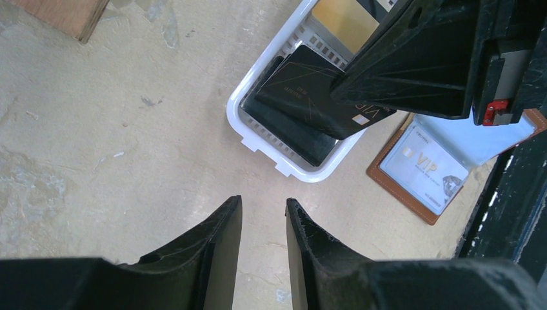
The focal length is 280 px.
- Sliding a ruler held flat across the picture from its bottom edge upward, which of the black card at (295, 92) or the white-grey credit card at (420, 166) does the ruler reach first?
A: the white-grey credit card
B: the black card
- A
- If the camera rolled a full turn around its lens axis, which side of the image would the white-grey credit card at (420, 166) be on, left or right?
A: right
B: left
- A
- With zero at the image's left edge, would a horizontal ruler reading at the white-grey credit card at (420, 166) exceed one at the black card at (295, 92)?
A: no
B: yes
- B
